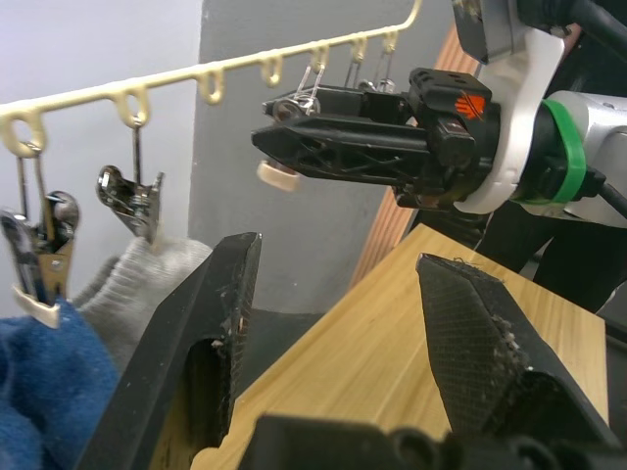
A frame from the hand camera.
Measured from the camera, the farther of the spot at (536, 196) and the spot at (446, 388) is the spot at (536, 196).
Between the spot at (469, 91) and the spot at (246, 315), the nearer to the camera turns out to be the spot at (246, 315).
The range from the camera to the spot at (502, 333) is 6.7 cm.
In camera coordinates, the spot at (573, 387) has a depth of 6.1 cm.
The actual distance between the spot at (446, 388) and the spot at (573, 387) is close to 2.6 cm.
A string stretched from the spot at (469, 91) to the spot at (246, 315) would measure 14.0 cm.
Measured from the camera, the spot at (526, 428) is 6.4 cm away.
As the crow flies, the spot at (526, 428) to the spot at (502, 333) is 1.6 cm.
